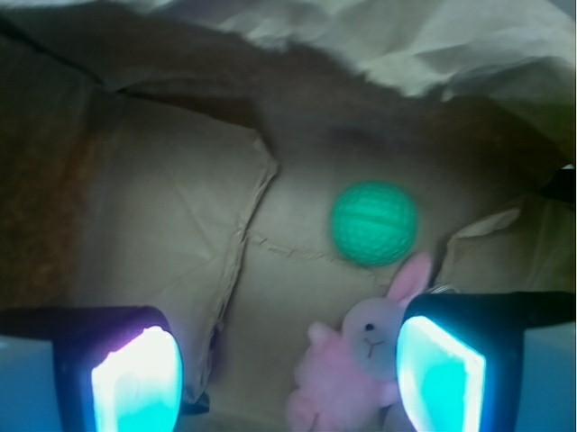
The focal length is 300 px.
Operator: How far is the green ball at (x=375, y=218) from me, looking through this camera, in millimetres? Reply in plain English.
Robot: From where the picture was taken, the green ball at (x=375, y=218) is about 117 millimetres away.
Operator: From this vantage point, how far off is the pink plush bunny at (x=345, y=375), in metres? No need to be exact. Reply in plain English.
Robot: The z-distance from the camera to the pink plush bunny at (x=345, y=375) is 0.13 metres.
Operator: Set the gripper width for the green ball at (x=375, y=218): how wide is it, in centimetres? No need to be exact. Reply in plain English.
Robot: For the green ball at (x=375, y=218), the width is 3 centimetres.
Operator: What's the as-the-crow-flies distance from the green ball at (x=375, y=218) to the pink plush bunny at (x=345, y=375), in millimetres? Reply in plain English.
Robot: The direct distance between the green ball at (x=375, y=218) and the pink plush bunny at (x=345, y=375) works out to 72 millimetres.
